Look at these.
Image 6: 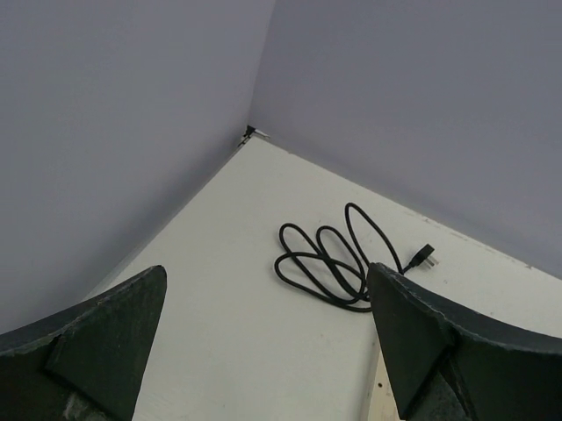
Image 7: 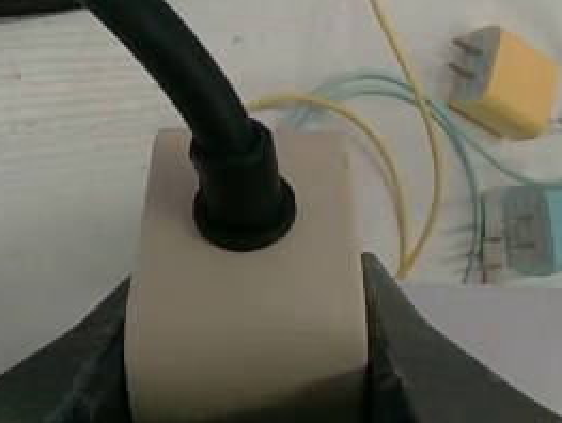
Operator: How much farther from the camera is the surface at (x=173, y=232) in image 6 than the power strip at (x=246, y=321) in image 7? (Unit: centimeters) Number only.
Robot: 43.2
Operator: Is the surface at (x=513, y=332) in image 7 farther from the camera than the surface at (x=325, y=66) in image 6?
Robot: Nope
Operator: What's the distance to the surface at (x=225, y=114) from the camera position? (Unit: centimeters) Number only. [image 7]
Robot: 9.6
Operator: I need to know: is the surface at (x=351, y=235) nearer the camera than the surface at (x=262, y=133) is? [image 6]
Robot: Yep
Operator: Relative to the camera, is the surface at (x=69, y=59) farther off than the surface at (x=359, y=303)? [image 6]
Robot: Nope
